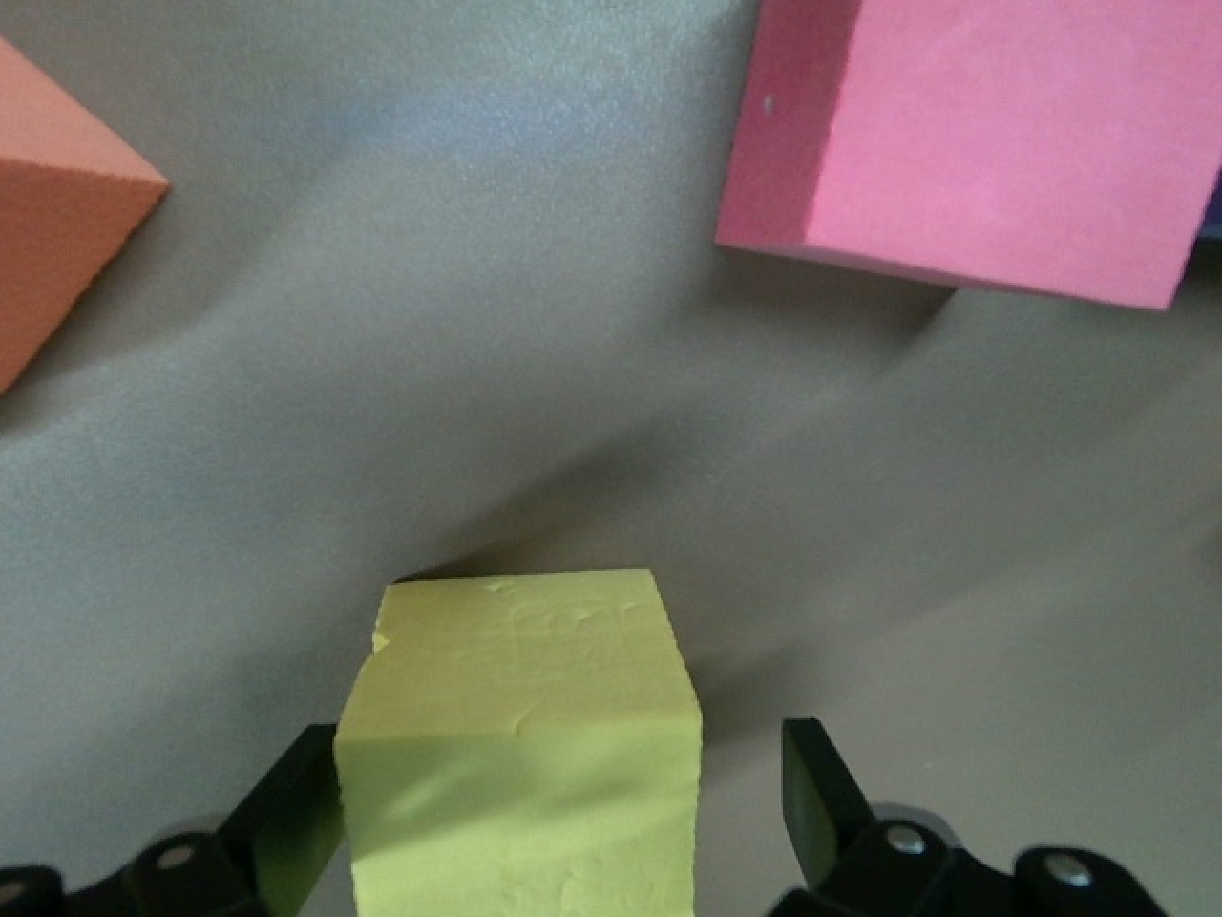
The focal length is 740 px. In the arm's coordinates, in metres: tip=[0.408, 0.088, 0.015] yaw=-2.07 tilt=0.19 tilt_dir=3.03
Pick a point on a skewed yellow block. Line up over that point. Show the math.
Skewed yellow block: pixel (520, 736)
Where the gripper would land: (566, 730)
Offset right in the picture ~ -0.008 m
Offset up in the picture ~ 0.029 m
Picture right, in the arm's axes = (cos(yaw), sin(yaw)) = (cos(-2.07), sin(-2.07)) = (-0.479, -0.878)
Picture up, in the arm's axes = (-sin(yaw), cos(yaw)) = (0.878, -0.479)
Move = offset right * picture right + offset up * picture up = -0.008 * (-0.479, -0.878) + 0.029 * (0.878, -0.479) = (0.029, -0.007) m
Target = tip + move = (0.408, 0.088) + (0.029, -0.007) = (0.437, 0.081) m
Length of the move = sqrt(0.029**2 + (-0.007)**2) = 0.030 m
Lined up already (within 0.02 m)? 0.030 >= 0.02, so no
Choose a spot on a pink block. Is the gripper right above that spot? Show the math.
Pink block: pixel (1016, 144)
Where the gripper would land: (566, 730)
Offset right in the picture ~ 0.062 m
Offset up in the picture ~ 0.116 m
Picture right, in the arm's axes = (cos(yaw), sin(yaw)) = (cos(-2.07), sin(-2.07)) = (-0.479, -0.878)
Picture up, in the arm's axes = (-sin(yaw), cos(yaw)) = (0.878, -0.479)
Move = offset right * picture right + offset up * picture up = 0.062 * (-0.479, -0.878) + 0.116 * (0.878, -0.479) = (0.072, -0.110) m
Target = tip + move = (0.408, 0.088) + (0.072, -0.110) = (0.480, -0.022) m
Length of the move = sqrt(0.072**2 + (-0.110)**2) = 0.131 m
Lined up (within 0.02 m)? 0.131 >= 0.02, so no
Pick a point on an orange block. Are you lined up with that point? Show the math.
Orange block: pixel (79, 190)
Where the gripper would land: (566, 730)
Offset right in the picture ~ -0.079 m
Offset up in the picture ~ 0.113 m
Picture right, in the arm's axes = (cos(yaw), sin(yaw)) = (cos(-2.07), sin(-2.07)) = (-0.479, -0.878)
Picture up, in the arm's axes = (-sin(yaw), cos(yaw)) = (0.878, -0.479)
Move = offset right * picture right + offset up * picture up = -0.079 * (-0.479, -0.878) + 0.113 * (0.878, -0.479) = (0.137, 0.015) m
Target = tip + move = (0.408, 0.088) + (0.137, 0.015) = (0.545, 0.103) m
Length of the move = sqrt(0.137**2 + 0.015**2) = 0.138 m
Lined up (within 0.02 m)? 0.138 >= 0.02, so no
